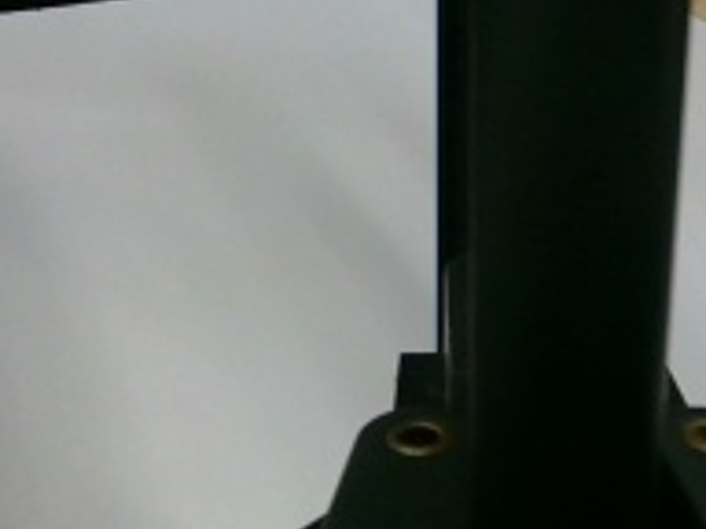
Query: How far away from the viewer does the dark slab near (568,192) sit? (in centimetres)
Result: Roughly 4.6 cm
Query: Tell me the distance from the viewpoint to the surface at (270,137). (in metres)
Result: Roughly 0.368 m
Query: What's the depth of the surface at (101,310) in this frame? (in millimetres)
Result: Roughly 281 mm
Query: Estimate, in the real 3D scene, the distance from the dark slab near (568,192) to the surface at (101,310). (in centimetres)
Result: Roughly 25.4 cm
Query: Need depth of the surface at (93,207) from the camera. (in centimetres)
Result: Roughly 32.7 cm
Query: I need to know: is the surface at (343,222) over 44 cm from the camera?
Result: No
